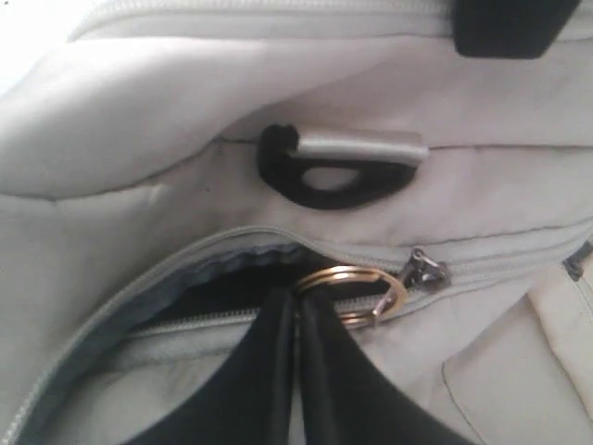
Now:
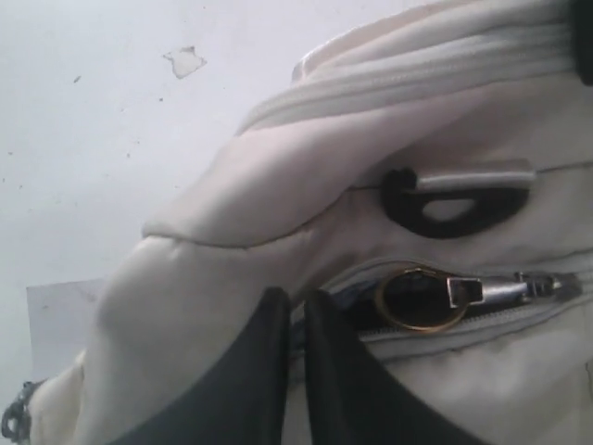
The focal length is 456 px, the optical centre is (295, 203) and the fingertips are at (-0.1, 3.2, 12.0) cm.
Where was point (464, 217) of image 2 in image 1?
[346, 189]
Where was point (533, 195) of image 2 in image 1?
[420, 173]
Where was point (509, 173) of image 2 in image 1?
[400, 147]
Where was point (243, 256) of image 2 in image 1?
[49, 210]
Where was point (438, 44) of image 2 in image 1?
out of view
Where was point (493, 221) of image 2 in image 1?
[374, 196]
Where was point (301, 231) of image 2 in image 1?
[144, 185]
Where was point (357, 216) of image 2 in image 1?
[224, 174]
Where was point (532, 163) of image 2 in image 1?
[424, 139]
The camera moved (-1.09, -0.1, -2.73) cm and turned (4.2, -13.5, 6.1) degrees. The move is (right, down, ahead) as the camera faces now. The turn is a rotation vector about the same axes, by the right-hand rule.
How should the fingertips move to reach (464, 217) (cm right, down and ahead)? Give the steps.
Same point in image 1: (346, 189)
Lens distortion: small
With the camera's turn undone = (346, 189) rotated by (-4.2, 13.5, -6.1) degrees = (460, 211)
Disparity in y = 211 - 217 = -6 px, too small to triangulate
Estimated depth ≈ 14.7 cm
Right of the camera = (x - centre x) · depth / focal length = (464 - 295) · 14.7 / 456 = 5.4 cm
Down from the camera = (y - centre y) · depth / focal length = (217 - 203) · 14.7 / 456 = 0.5 cm
From the fingertips = (right, down, depth) - fingertips = (5.4, 0.5, 14.7) - (-0.1, 3.2, 12.0) = (5.5, -2.7, 2.7) cm
Would the fingertips close on that exact spot? no
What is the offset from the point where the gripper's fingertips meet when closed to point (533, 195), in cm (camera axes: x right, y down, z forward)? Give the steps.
Same point in image 1: (420, 173)
Lens distortion: small, but the point shifts too little to triangulate reliably
Estimated depth ≈ 14.7 cm
Right of the camera = (x - centre x) · depth / focal length = (533 - 295) · 14.7 / 456 = 7.7 cm
Down from the camera = (y - centre y) · depth / focal length = (195 - 203) · 14.7 / 456 = -0.3 cm
From the fingertips = (right, down, depth) - fingertips = (7.7, -0.3, 14.7) - (-0.1, 3.2, 12.0) = (7.8, -3.5, 2.7) cm
Would the fingertips close on that exact spot? no
